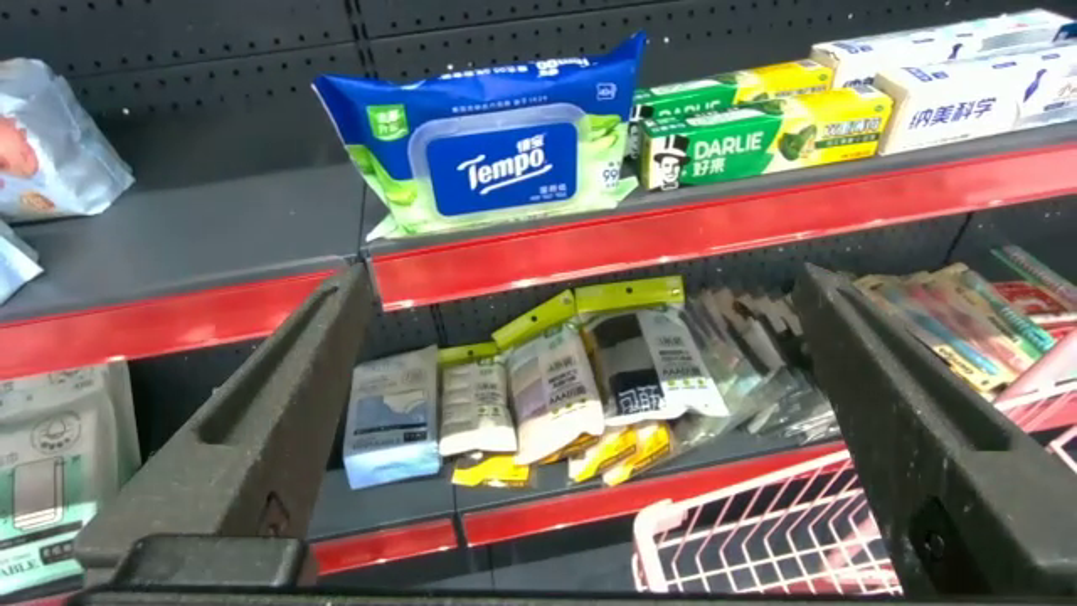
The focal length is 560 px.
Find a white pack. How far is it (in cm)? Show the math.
Location: (978, 98)
Edges: (972, 60), (983, 135)
Size in pixels = sqrt((983 - 972)**2 + (135 - 60)**2) = 76 px
Actual size ~ 5.9 cm
Distance = focal length * actual size / size in pixels = 560 * 5.9 / 76 = 43.5 cm
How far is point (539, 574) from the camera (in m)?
0.980
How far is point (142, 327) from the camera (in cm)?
38.9
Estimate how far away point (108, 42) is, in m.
0.553
